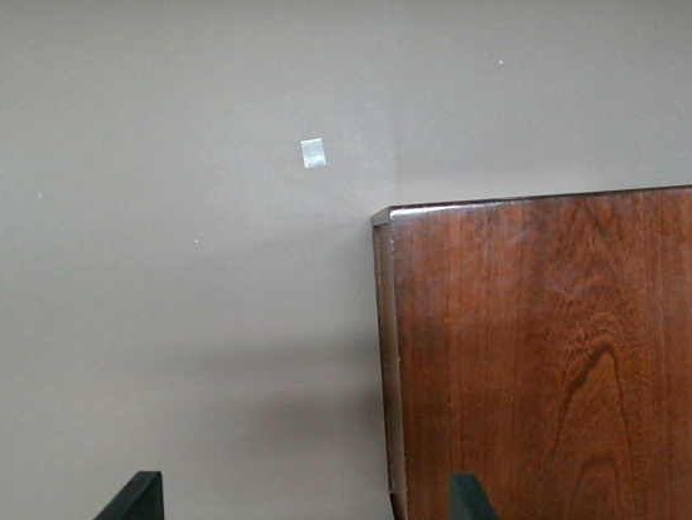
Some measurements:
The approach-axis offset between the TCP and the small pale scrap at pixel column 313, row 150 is 15.7 in.
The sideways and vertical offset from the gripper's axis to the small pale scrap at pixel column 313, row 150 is 0.7 in to the left and 8.0 in up.
